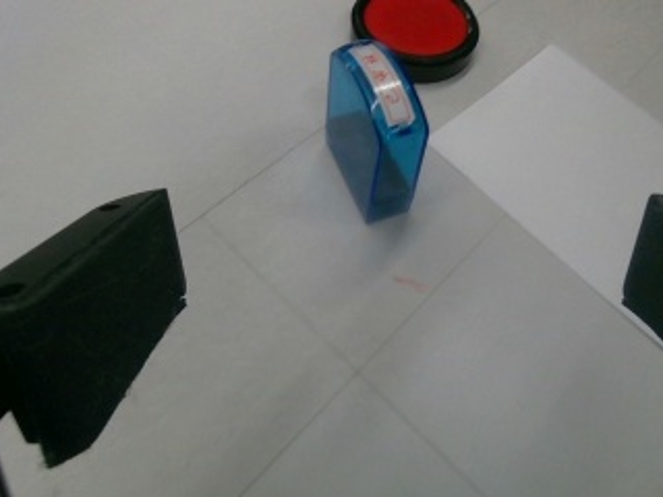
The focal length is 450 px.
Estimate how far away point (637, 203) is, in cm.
21.1
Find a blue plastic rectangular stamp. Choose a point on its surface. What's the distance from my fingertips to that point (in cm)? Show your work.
Where the fingertips would meet: pixel (392, 229), depth ≈ 10.8 cm
Blue plastic rectangular stamp: pixel (378, 123), depth ≈ 15.0 cm
Ahead = object depth − fingertip depth = 15.0 − 10.8 = 4.2 cm
Right of the fingertips ≈ -0.3 cm
Down from the fingertips ≈ -3.7 cm
Total distance = √(ahead² + right² + down²) = √(4.2² + (-0.3)² + (-3.7)²) = 5.6 cm
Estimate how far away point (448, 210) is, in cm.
20.0
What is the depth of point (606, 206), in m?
0.209
